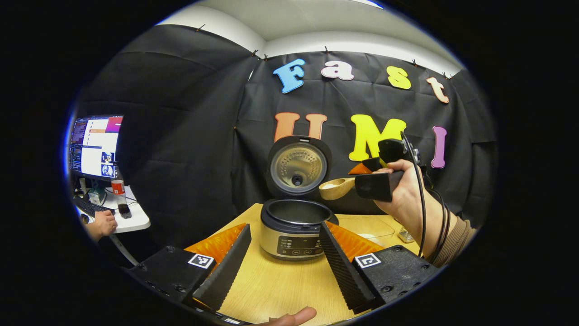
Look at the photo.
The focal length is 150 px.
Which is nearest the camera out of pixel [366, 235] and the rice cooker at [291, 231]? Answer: the rice cooker at [291, 231]
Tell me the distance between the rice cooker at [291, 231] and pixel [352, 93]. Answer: approximately 33.4 inches
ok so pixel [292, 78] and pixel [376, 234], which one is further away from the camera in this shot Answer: pixel [292, 78]
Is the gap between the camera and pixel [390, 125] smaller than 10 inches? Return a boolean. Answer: false
